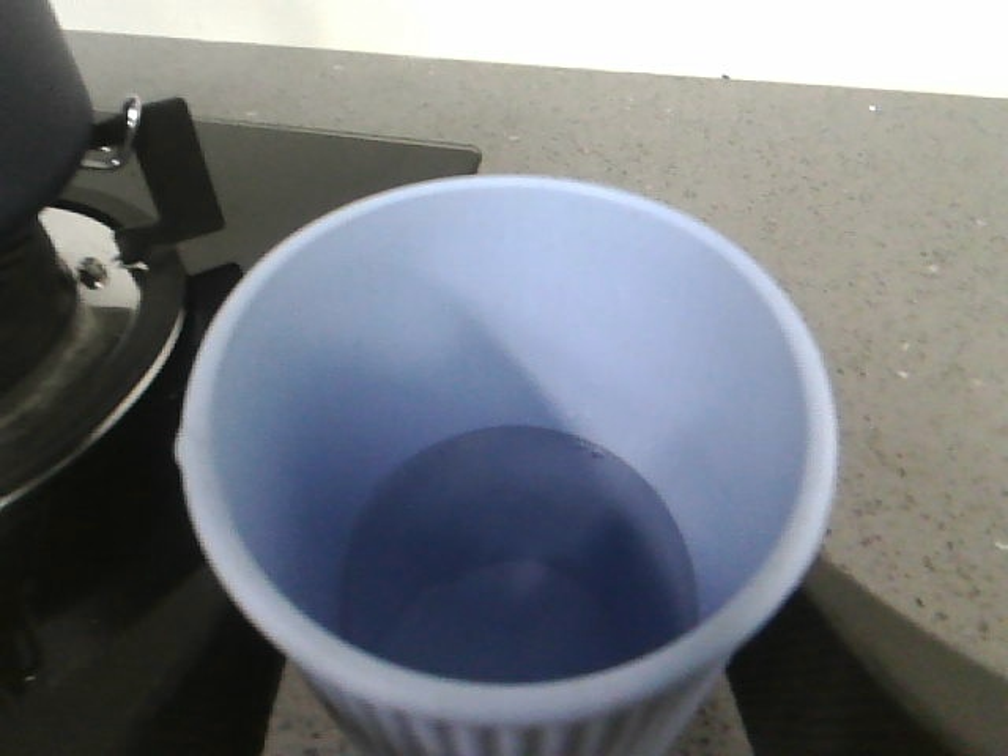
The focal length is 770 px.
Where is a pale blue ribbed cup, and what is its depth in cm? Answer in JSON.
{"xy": [435, 311], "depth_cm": 15.2}
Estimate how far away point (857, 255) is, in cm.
29.2
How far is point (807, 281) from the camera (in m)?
0.281
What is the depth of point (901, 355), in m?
0.252
